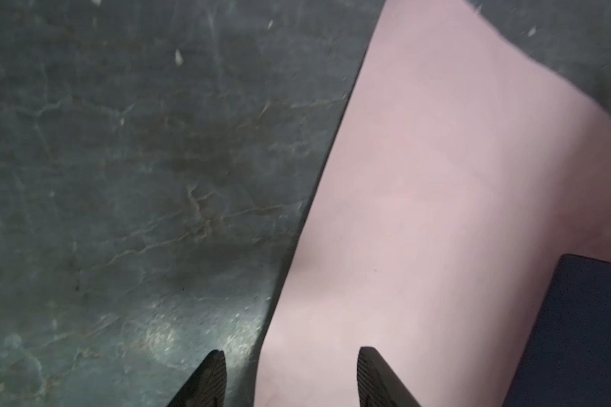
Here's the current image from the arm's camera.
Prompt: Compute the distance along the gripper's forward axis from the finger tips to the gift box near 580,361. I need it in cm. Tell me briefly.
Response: Looks like 3.5 centimeters.

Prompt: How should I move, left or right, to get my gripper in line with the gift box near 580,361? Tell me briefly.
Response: Should be right.

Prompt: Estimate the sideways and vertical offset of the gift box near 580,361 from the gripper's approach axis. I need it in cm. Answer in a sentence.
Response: You'd move 16.6 centimeters right and 4.7 centimeters down.

